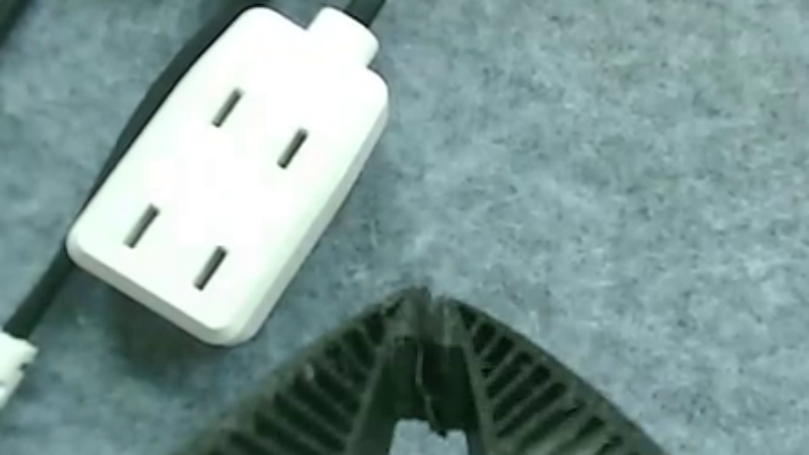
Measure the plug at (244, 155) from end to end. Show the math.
Actual size ≈ 5.7 cm
Edge pixels: (147, 305), (340, 11)
Size in the image = √((340 - 147)² + (305 - 11)²) = 352 px
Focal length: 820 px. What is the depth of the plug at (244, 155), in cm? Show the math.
Distance from the camera = focal length · actual size / size in the image = 820 · 5.7 / 352 = 13.3 cm
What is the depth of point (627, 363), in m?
0.148
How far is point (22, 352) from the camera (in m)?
0.125
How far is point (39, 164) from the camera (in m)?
0.139
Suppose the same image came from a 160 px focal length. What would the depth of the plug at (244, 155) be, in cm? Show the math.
Distance from the camera = focal length · actual size / size in the image = 160 · 5.7 / 352 = 2.6 cm
